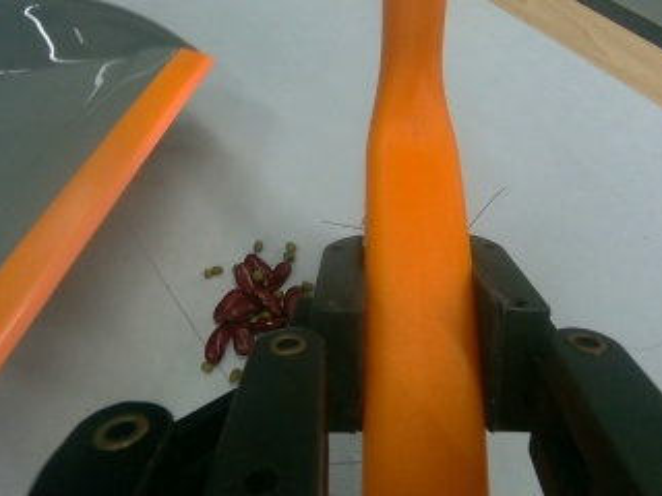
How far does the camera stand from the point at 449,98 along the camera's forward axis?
0.270 metres

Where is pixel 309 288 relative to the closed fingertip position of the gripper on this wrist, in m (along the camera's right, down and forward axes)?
(-0.028, 0.011, 0.089)

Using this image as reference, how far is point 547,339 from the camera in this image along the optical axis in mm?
71

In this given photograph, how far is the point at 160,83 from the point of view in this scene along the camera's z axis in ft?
0.669

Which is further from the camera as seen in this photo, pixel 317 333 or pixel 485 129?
pixel 485 129

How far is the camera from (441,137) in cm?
11.6

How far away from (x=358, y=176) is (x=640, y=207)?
0.151 meters

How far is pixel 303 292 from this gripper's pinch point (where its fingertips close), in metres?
0.092

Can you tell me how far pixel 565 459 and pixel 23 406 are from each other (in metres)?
0.191

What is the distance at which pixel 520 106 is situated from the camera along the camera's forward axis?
0.873 feet

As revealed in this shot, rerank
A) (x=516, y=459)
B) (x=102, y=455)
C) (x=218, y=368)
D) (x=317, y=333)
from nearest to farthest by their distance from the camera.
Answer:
(x=102, y=455)
(x=317, y=333)
(x=516, y=459)
(x=218, y=368)

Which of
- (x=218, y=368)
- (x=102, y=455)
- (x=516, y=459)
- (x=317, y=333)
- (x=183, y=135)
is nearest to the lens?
(x=102, y=455)

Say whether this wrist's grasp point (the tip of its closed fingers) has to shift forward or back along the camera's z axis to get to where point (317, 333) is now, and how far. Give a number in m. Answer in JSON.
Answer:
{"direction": "back", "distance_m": 0.034}

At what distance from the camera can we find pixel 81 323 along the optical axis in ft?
0.644

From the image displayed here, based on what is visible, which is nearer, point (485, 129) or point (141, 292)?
point (141, 292)

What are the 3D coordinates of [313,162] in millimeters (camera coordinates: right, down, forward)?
(-9, -46, 242)

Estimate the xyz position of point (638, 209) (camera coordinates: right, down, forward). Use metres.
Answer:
(0.164, -0.020, 0.225)

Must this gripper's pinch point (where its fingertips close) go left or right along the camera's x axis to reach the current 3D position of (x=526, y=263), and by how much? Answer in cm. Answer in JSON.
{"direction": "right", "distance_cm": 7.5}

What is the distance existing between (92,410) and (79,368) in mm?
18

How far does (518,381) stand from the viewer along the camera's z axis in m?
0.075

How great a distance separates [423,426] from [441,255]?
34 mm

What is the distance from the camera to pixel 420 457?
0.237ft

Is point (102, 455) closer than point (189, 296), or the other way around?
point (102, 455)

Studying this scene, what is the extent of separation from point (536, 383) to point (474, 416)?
1.2 cm

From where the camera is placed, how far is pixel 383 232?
9.5 centimetres

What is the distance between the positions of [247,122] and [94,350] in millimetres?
140

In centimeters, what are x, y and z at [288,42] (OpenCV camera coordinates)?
(-2.7, -13.5, 29.6)
